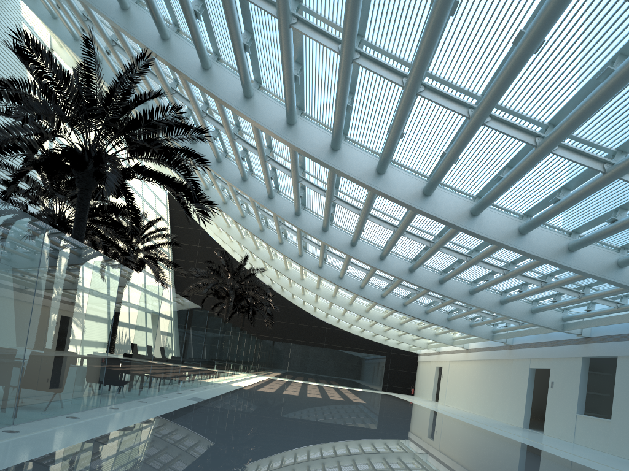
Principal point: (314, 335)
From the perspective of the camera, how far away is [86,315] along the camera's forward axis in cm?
860

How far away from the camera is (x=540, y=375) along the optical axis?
2896 cm

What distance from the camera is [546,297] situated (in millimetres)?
15232

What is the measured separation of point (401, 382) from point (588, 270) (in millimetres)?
31126

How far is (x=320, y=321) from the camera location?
40829 millimetres

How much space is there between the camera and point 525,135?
7.04m

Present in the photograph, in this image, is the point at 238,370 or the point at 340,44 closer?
the point at 340,44

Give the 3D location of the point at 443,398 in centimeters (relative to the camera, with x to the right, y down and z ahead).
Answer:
(766, 381, 3187)

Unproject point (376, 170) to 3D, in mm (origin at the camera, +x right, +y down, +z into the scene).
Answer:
(1159, -3057, 9954)

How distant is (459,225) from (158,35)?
6.69 m

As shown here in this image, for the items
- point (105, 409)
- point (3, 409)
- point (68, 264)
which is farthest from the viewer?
point (105, 409)

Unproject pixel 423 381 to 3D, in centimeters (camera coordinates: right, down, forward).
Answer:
(775, 328, 3805)

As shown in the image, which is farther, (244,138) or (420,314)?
(420,314)

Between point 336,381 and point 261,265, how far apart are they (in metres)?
10.6

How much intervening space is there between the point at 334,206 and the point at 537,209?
6.20 metres

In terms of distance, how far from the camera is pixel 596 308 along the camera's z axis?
15.8m

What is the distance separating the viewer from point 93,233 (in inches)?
662

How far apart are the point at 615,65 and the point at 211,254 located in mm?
37392

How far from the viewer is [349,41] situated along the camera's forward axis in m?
6.61

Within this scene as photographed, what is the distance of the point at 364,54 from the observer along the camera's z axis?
7.03 meters

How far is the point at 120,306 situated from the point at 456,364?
2341 centimetres

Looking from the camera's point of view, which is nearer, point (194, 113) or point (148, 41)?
point (148, 41)

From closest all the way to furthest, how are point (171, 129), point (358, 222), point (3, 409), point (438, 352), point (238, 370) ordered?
point (3, 409) < point (171, 129) < point (358, 222) < point (238, 370) < point (438, 352)
